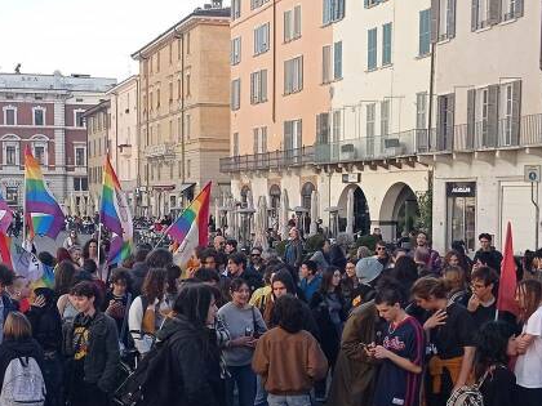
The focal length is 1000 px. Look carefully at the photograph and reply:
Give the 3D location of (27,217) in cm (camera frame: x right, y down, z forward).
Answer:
(-377, 22, 1549)

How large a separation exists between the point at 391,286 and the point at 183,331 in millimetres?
2115

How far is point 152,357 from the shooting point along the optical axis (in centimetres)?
662

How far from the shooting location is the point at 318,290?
11409 mm

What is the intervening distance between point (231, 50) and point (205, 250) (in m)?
44.7

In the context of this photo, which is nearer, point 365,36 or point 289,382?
point 289,382

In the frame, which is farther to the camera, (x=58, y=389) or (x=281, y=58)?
(x=281, y=58)

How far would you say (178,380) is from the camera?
6540 mm

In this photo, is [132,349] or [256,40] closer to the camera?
[132,349]

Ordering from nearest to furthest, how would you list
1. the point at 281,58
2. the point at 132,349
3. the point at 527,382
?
the point at 527,382 < the point at 132,349 < the point at 281,58

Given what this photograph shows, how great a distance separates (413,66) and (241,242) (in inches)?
364

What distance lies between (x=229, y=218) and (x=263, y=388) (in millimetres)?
46091

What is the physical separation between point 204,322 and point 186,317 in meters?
0.13

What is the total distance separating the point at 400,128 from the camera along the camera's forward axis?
3776 centimetres

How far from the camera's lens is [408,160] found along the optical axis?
37.0m

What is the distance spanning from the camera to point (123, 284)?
10314mm

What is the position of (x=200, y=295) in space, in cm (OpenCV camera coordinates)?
(-48, 63, 680)

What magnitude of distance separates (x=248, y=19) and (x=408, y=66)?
18287 mm

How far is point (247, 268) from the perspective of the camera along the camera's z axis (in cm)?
1395

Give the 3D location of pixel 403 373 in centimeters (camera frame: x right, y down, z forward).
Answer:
(106, 136, 799)

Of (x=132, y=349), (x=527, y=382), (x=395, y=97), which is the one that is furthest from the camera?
(x=395, y=97)

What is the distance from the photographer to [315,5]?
45574 millimetres

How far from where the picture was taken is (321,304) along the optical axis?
11.0 meters
